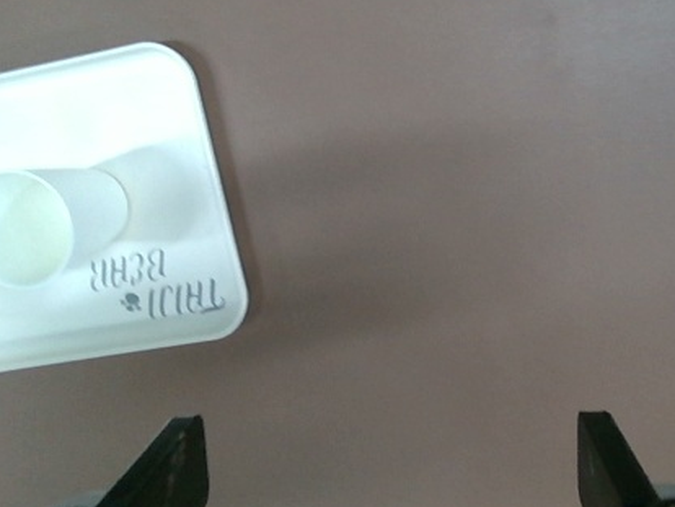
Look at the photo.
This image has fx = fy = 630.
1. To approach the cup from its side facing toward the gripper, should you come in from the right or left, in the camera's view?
right
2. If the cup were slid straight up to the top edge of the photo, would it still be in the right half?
no
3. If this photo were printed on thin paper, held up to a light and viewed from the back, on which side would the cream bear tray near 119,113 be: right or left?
right
